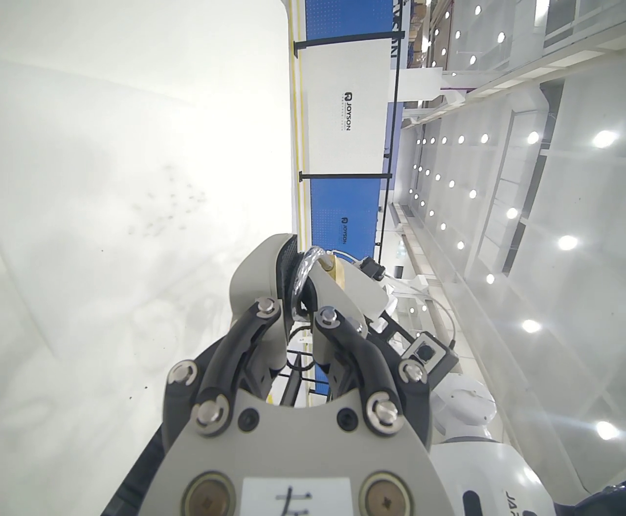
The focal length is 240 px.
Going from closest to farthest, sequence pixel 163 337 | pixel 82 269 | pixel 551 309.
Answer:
pixel 82 269, pixel 163 337, pixel 551 309

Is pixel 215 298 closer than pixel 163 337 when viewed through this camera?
No

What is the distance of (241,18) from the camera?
343mm

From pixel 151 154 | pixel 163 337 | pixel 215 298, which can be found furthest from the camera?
pixel 215 298

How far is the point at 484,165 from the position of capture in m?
8.41

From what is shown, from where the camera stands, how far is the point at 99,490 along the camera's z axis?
0.669 ft

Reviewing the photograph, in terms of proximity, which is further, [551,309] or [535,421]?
[551,309]

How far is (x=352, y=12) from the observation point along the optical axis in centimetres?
225.5

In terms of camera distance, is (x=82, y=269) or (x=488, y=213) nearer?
(x=82, y=269)

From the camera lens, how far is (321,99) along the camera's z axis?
2.72 metres

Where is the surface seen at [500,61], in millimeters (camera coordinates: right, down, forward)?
(6305, -6388, 6798)

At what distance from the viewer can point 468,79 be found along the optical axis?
27.286 ft

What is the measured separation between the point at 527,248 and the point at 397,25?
338.15 inches

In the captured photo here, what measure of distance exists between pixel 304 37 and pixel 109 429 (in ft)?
11.47

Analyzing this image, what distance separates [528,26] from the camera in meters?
5.41

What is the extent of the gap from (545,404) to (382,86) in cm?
872.7

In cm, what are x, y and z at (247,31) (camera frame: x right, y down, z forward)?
(-9.6, -37.8, 36.5)

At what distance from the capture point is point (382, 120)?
105.35 inches

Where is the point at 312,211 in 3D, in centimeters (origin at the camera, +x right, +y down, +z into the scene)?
(10.8, -68.9, 339.3)

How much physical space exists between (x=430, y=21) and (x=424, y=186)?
6.81 m

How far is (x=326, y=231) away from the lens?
11.374 ft

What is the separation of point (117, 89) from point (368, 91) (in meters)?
3.08

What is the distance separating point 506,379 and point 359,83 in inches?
364.47
